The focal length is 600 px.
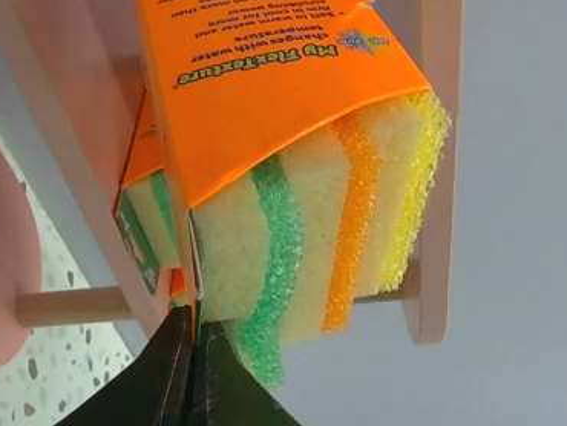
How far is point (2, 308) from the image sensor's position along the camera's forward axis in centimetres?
46.7

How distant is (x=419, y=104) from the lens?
0.449ft

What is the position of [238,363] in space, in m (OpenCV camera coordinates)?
(-0.008, 0.026, 0.104)

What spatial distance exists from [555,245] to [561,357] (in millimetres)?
254

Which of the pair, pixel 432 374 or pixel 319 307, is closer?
pixel 319 307

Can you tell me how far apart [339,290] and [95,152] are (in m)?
0.179

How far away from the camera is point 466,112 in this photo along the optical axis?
1.753 ft

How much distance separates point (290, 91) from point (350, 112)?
1.4 cm

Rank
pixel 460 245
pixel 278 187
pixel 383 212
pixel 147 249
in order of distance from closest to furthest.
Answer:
1. pixel 278 187
2. pixel 383 212
3. pixel 147 249
4. pixel 460 245

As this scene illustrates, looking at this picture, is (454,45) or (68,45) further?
(68,45)

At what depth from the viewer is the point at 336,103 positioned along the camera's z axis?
0.130 m

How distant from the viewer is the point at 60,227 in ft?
2.089

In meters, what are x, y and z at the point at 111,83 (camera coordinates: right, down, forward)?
(-0.093, -0.069, 0.314)

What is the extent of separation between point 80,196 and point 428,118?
0.201 meters

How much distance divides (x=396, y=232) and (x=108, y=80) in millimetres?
215

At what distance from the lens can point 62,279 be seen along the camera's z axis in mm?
631

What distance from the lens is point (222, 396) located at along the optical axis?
8.9 cm

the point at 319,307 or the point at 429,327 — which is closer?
the point at 319,307

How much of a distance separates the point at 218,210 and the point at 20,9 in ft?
0.540

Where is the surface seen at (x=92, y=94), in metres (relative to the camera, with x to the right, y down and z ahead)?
(-0.095, -0.059, 0.289)

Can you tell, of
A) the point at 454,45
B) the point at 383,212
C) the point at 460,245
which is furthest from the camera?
the point at 460,245

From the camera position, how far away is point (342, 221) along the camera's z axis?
0.446 feet

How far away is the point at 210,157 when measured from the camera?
0.118 m
